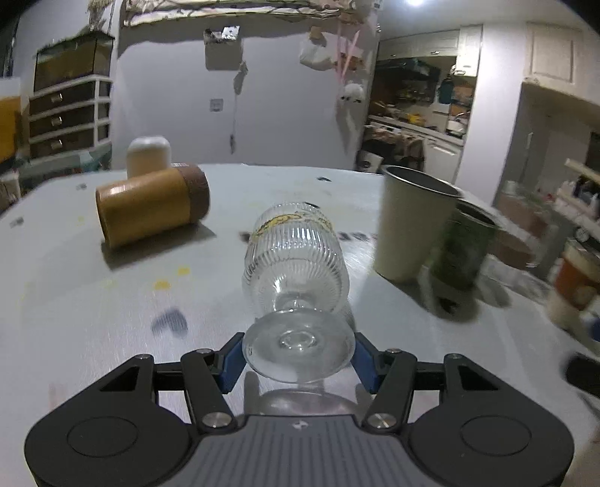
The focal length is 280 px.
Find the distance between the point at [392, 120] and the camera.
Answer: 252.2 centimetres
Range to the point at [95, 266]?
Answer: 22.6 centimetres
Camera distance of the point at [140, 150]?
Answer: 27.1 centimetres
